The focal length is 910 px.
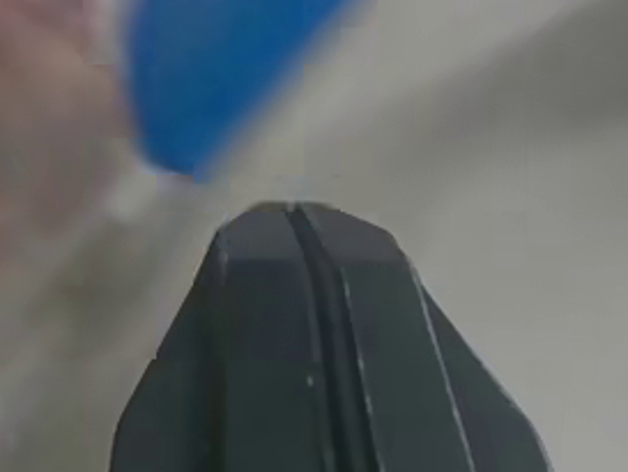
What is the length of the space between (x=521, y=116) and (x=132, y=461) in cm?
15.6

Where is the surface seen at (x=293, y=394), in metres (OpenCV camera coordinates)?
(-0.002, 0.011, 0.065)

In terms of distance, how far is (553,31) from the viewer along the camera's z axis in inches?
8.81

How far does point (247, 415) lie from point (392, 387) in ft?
0.035

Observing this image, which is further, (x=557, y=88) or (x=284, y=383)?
(x=557, y=88)

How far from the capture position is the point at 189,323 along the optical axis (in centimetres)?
7.5

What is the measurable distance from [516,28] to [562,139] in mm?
37

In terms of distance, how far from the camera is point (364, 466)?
0.203 ft

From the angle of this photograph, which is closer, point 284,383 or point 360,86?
point 284,383

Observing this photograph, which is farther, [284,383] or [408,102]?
[408,102]

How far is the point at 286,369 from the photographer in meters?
0.067

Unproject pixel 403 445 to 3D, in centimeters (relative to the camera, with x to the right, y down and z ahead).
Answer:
(0.6, 1.4, 6.3)

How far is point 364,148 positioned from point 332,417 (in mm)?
125

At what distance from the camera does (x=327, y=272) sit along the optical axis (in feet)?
0.251

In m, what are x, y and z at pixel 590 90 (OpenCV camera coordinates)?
(0.063, -0.034, 0.213)

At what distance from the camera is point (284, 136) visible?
18.3 cm

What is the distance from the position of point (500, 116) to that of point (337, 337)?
0.461 ft

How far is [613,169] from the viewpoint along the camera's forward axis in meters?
0.196

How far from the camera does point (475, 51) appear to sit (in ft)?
0.699

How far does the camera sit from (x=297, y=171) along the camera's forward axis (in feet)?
0.580
